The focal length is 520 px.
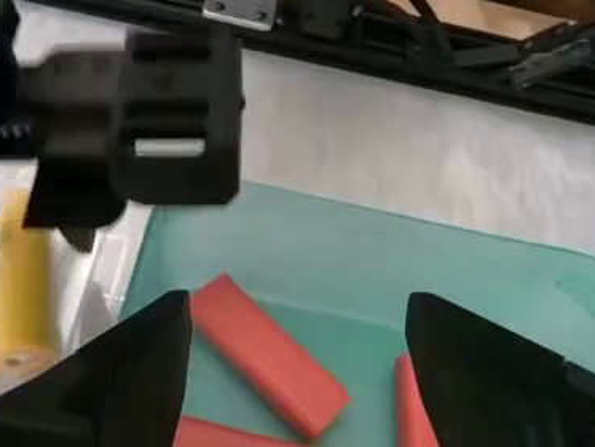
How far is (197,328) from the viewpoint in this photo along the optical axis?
0.213m

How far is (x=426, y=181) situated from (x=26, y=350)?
24.0cm

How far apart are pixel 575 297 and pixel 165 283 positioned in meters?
0.166

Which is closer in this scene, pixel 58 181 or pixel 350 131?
pixel 58 181

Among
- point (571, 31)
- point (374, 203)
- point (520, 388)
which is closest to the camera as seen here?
point (520, 388)

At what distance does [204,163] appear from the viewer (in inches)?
4.56

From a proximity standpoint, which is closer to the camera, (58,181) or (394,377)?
(58,181)

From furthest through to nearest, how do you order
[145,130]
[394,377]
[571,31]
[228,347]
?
1. [571,31]
2. [394,377]
3. [228,347]
4. [145,130]

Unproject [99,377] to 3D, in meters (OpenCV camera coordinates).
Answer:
(-0.027, 0.021, 0.066)

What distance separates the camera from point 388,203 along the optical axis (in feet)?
1.001

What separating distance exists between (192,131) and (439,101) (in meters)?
0.302

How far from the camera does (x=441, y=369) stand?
0.091 m

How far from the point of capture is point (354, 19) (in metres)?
0.379

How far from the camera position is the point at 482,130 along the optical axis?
0.373 m

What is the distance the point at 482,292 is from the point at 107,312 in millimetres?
163

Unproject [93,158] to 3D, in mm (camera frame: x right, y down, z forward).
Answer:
(-53, -17, 128)

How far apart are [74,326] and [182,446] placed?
0.237 feet

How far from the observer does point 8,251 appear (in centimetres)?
20.6

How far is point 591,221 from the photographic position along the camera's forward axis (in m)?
0.339

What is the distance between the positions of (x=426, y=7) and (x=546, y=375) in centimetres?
37.9

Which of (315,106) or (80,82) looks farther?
(315,106)

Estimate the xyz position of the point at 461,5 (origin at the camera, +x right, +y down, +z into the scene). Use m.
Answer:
(0.148, -0.199, 0.493)

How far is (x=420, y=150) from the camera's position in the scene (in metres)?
0.342
